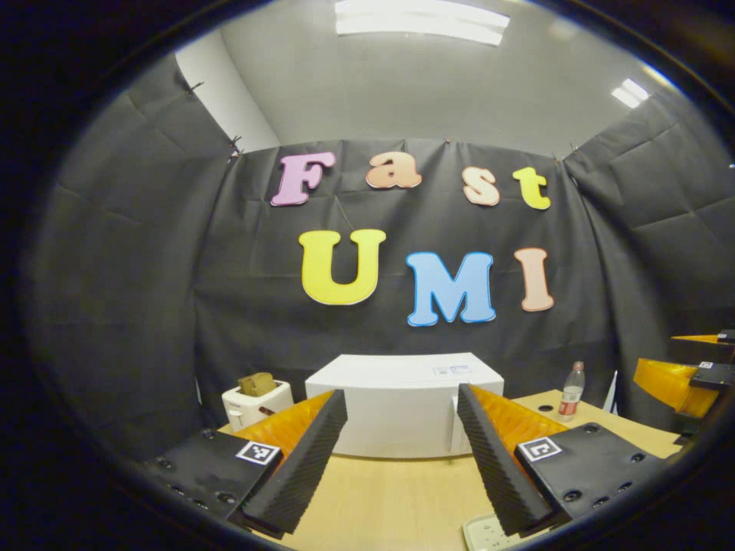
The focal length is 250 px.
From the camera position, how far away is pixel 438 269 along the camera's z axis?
94.7cm

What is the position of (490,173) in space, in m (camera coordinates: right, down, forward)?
(0.620, -0.616, 1.054)

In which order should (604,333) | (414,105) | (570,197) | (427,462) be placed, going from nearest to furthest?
(427,462), (604,333), (570,197), (414,105)

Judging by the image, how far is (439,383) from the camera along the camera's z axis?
1.471 ft

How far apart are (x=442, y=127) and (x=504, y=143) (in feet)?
2.316

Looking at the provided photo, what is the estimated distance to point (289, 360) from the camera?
892 mm

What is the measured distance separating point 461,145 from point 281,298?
4.299ft

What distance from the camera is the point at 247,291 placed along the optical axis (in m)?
0.940

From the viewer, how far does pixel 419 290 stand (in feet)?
3.067

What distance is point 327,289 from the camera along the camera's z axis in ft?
3.122

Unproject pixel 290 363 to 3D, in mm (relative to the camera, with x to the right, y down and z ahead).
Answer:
(-317, 392, 890)

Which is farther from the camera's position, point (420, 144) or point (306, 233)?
point (420, 144)

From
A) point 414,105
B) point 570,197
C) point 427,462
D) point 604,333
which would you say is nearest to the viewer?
point 427,462

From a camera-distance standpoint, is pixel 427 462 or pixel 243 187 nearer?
pixel 427 462

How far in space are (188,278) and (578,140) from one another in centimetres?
338.5

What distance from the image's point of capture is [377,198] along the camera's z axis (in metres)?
1.059

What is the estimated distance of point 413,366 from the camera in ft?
1.921

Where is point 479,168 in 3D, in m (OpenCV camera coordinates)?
(0.570, -0.649, 1.076)

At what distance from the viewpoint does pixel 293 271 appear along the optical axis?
0.968 meters

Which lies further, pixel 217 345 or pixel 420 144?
pixel 420 144

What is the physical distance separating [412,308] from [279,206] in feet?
2.606

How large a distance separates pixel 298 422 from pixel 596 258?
4.480 ft

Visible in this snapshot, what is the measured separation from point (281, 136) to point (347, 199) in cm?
220.6
